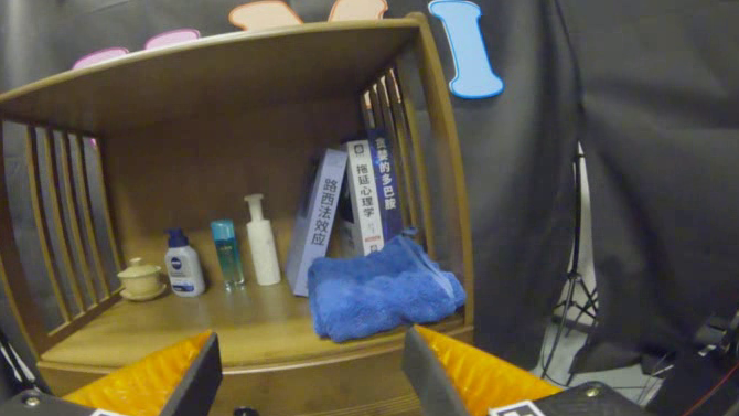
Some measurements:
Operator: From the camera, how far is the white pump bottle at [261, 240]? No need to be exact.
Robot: 60 centimeters
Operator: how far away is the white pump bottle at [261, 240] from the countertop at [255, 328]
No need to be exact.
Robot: 21 centimeters
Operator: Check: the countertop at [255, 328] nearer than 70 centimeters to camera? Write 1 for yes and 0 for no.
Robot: 1
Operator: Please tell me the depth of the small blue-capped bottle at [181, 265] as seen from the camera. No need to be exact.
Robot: 54 centimeters
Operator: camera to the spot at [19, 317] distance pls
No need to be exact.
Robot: 25 centimeters
